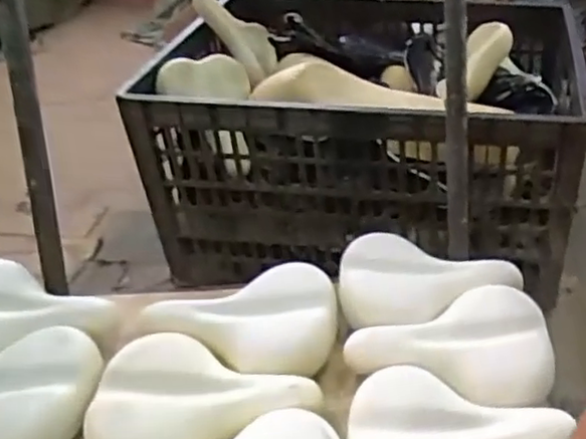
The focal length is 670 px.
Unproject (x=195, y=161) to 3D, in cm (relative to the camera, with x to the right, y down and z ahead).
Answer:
(-17.9, -11.2, 135.0)

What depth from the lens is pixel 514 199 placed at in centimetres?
118.7

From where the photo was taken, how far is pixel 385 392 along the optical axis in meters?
0.771

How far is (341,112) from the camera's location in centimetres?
117.8

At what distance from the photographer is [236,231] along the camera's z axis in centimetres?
140.1

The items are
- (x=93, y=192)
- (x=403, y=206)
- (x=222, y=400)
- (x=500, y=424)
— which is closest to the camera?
(x=500, y=424)

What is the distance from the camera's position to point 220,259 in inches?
57.15

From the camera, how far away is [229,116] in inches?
48.85

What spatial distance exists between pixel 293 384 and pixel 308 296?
0.147 metres

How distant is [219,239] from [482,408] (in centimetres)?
79.2

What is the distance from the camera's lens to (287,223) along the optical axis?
1.354 metres

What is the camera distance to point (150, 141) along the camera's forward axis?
134.9 cm

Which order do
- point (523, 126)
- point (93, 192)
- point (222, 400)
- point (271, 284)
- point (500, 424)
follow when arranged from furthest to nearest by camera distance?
point (93, 192)
point (523, 126)
point (271, 284)
point (222, 400)
point (500, 424)

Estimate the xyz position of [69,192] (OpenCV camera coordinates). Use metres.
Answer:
(-0.642, -0.081, 2.159)

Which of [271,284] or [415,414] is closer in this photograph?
[415,414]

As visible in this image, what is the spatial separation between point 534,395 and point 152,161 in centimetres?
90.1

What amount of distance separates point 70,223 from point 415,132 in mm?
1340

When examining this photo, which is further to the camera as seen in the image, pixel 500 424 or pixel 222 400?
pixel 222 400

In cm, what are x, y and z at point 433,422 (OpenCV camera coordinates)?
(15.7, 22.8, 73.4)

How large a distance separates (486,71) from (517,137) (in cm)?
45.1

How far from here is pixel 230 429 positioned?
779 millimetres

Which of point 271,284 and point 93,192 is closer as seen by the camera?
point 271,284

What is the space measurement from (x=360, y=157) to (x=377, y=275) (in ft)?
1.123
